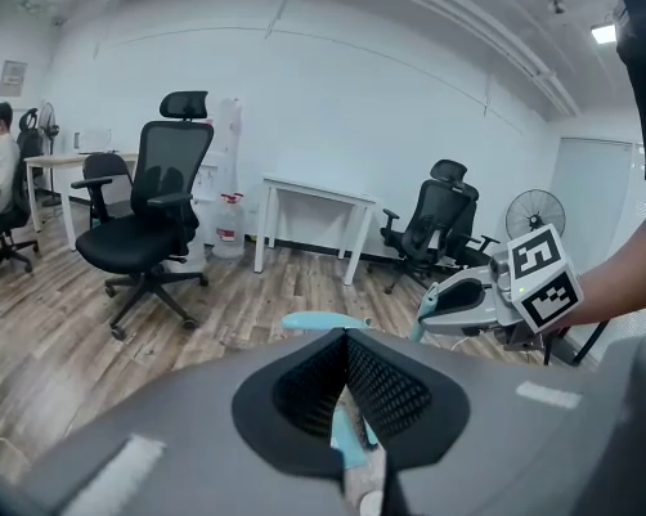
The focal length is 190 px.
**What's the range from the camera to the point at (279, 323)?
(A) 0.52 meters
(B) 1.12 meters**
(B)

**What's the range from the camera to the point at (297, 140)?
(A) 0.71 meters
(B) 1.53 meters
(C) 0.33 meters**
(B)

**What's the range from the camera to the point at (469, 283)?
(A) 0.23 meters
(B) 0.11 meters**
(A)

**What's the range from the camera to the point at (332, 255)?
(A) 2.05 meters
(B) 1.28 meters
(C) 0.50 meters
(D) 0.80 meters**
(A)

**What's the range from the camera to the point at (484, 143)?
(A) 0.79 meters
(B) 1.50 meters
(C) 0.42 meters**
(B)

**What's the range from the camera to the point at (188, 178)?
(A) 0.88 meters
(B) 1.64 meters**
(A)

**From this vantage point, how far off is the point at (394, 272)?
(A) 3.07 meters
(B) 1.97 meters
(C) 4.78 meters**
(B)

